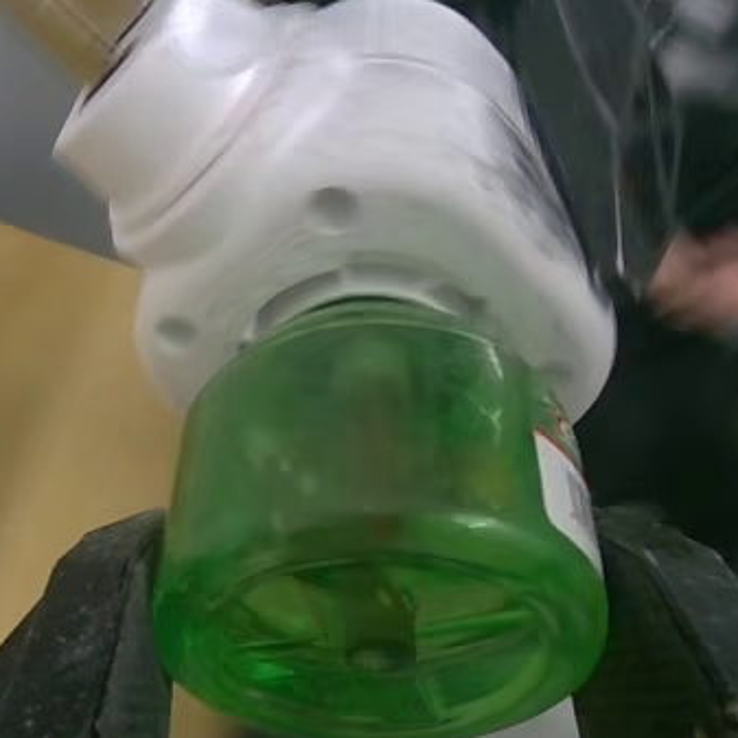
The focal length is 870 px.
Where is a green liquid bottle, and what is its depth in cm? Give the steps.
Pixel: (377, 579)
Opposite edges: (169, 523), (590, 523)
Span in pixels = 590 - 169 = 421 px
Physical span ≈ 3.8 cm
Distance = focal length × physical span / span in pixels = 870 × 3.8 / 421 = 7.9 cm
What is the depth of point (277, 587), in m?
0.074
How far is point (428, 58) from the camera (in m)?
0.097
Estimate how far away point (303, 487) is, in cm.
7.2
